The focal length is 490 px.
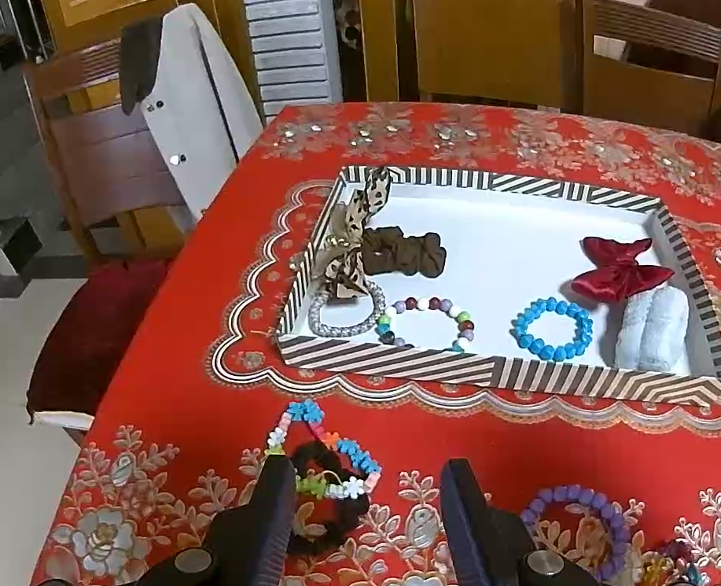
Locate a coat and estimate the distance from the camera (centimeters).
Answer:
[182, 103], 84.6 centimeters

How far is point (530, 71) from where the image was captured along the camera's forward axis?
3.162 ft

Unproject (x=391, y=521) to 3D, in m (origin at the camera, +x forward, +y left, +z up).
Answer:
(0.259, -0.018, -0.132)

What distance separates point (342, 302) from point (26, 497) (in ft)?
4.122

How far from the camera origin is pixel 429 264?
1.305 ft

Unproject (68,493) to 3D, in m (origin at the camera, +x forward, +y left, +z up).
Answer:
(0.280, 0.212, -0.136)

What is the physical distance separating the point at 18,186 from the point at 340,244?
2311mm

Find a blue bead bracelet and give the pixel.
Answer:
(551, 331)

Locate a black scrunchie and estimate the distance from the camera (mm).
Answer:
[328,480], 276 mm

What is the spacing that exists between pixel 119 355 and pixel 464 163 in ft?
2.178

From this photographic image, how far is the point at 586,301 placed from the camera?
372mm

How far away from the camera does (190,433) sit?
0.312 m

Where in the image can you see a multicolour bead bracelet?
(425, 323)

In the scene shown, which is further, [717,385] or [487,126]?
[487,126]

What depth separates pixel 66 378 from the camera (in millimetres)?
767

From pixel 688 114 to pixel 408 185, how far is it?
2.847 feet

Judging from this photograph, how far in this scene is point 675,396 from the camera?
0.936 ft

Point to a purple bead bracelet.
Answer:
(579,524)

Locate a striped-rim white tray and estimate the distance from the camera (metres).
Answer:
(496,374), 0.305 metres

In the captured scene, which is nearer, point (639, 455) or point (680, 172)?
point (639, 455)

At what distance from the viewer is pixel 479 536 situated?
83 mm

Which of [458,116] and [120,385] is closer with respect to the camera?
[120,385]

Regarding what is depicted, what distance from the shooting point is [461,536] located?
0.290 ft
